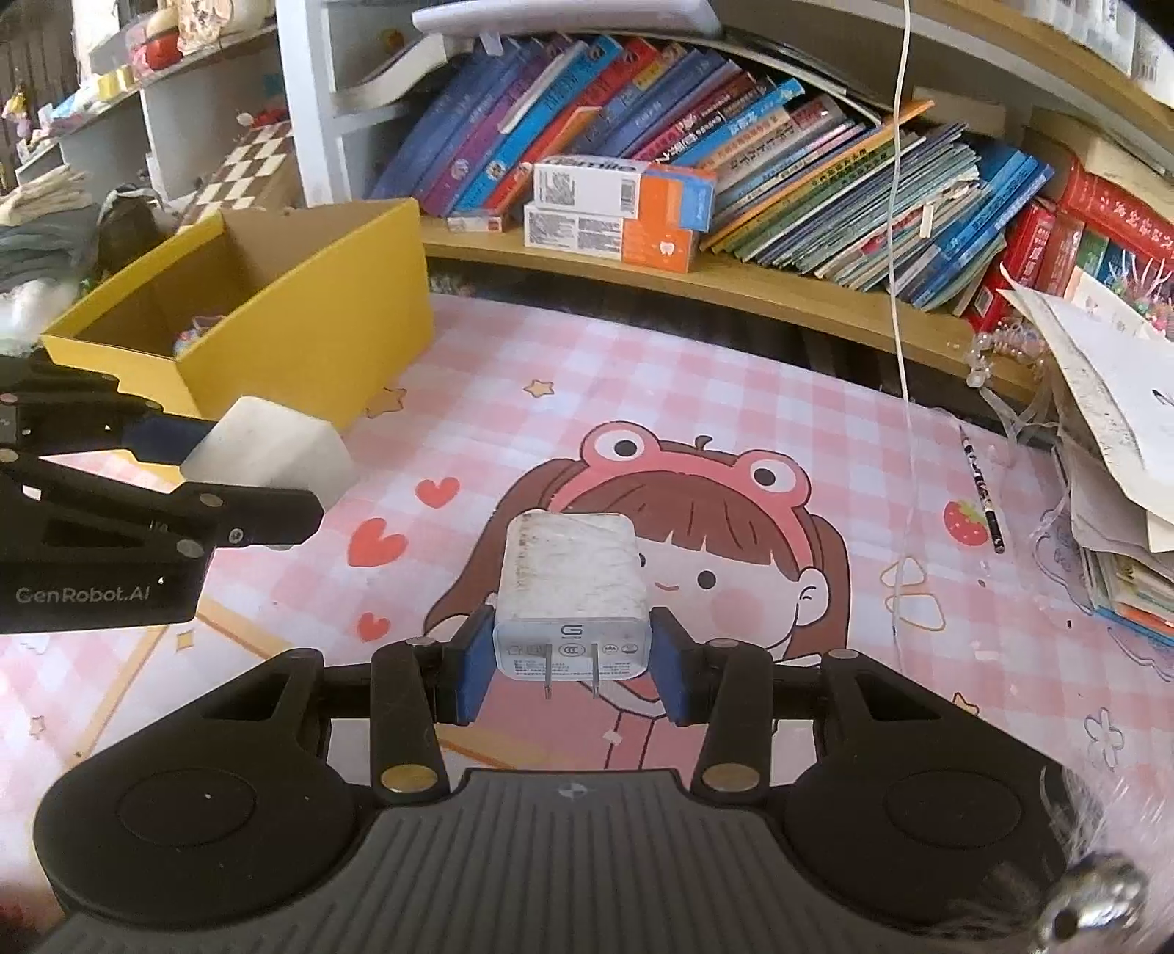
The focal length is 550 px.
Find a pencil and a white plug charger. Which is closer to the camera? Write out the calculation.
Pencil: at (979, 478), depth ≈ 31.2 cm
White plug charger: at (569, 580), depth ≈ 14.4 cm
Depths: 14.4 < 31.2
Closer: white plug charger
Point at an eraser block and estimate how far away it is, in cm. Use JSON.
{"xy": [268, 452], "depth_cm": 16.3}
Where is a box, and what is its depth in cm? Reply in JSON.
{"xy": [309, 331], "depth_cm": 28.4}
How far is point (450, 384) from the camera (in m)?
0.377
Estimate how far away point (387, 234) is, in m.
0.320
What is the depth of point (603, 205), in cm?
39.9
